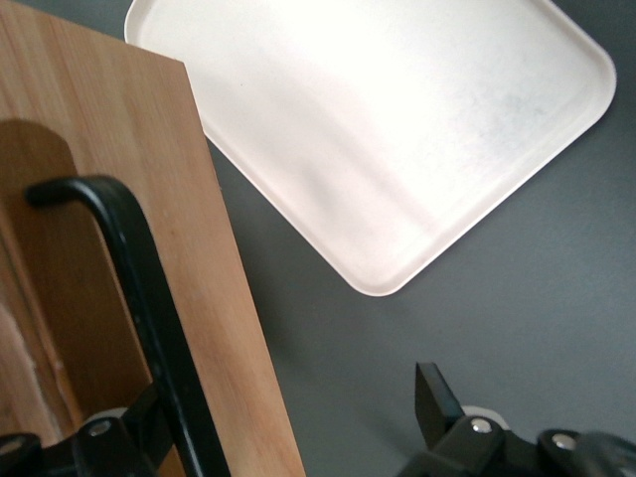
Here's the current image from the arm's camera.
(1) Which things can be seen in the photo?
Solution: There is a pale tray, a wooden panel with a black handle, a dark grey surface and black gripper parts.
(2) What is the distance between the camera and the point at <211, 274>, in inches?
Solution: 7.5 inches
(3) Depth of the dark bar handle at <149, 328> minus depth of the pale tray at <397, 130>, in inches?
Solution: -8.8 inches
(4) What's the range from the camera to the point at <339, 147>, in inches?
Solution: 13.8 inches
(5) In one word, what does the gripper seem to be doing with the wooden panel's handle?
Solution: Pulling
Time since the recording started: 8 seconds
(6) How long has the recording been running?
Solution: 8 seconds
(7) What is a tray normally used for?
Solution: A tray is normally used for holding or carrying things.
